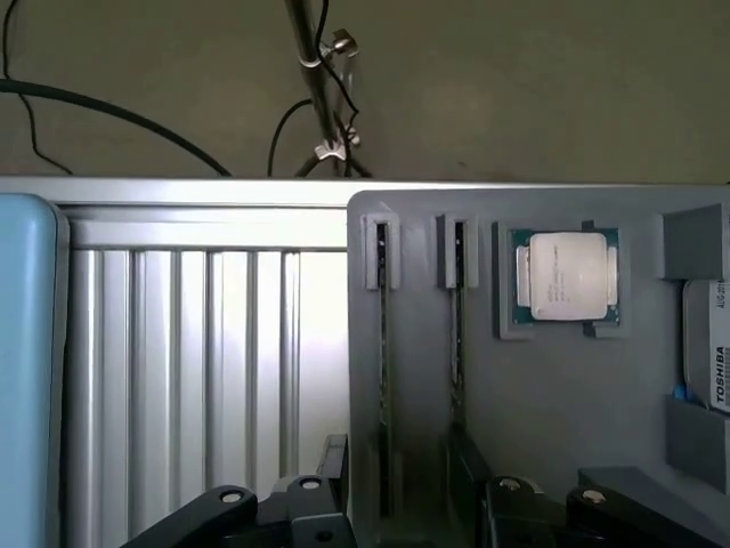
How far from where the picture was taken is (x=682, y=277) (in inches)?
8.44

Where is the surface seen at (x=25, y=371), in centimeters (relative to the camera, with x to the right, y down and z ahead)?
(-15.3, 4.2, 20.1)

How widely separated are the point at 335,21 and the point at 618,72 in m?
0.719

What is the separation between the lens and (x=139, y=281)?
9.24 inches

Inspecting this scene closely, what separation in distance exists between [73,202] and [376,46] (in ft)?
3.394

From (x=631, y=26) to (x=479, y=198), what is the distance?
4.060 feet

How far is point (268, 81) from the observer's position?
1093 mm

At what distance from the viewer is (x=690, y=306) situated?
0.216 metres

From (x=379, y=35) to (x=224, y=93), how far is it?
0.406 meters

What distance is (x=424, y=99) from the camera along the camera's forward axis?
1.100m

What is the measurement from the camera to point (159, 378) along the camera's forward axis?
0.769 ft

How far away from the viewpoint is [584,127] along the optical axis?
1.108 metres

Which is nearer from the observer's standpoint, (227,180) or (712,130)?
(227,180)

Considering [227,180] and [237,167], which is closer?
[227,180]

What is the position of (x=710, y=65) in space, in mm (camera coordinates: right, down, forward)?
(873, -539, 1122)

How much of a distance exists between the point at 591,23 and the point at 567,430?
1.237 meters

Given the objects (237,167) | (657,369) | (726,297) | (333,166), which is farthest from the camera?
(237,167)

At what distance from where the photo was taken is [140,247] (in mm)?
233

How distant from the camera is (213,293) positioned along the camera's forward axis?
9.31 inches

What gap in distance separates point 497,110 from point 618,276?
100.2cm

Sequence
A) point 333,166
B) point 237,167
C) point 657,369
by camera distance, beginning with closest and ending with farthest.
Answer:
point 657,369 → point 333,166 → point 237,167

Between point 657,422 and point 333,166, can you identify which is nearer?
point 657,422

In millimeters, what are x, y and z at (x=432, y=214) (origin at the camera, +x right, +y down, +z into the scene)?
(35, -33, 226)
